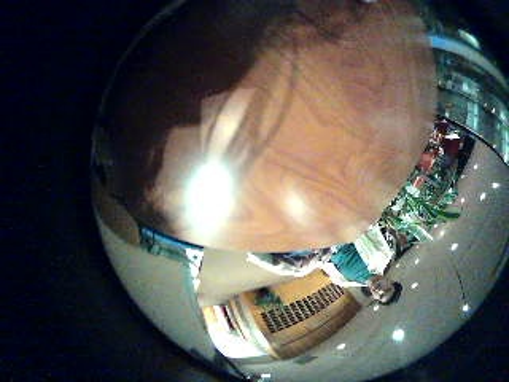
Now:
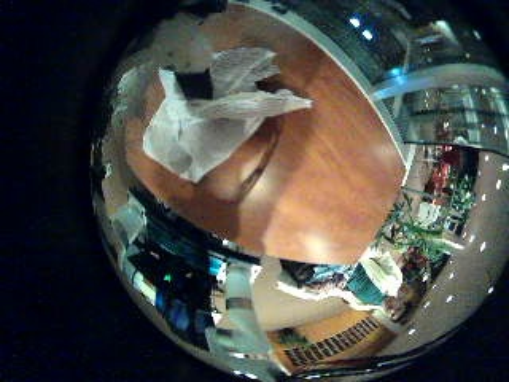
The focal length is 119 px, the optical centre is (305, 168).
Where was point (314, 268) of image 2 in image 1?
hidden
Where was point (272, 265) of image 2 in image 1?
hidden
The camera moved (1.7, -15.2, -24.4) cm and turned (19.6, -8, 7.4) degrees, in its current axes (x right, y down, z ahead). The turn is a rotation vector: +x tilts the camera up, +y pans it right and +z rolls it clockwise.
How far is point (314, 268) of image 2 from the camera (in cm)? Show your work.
Same point in image 1: hidden, so can't triangulate
Estimated depth ~ 62.5 cm
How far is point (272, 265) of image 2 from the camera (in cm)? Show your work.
Same point in image 1: hidden, so can't triangulate
Estimated depth ~ 112.2 cm
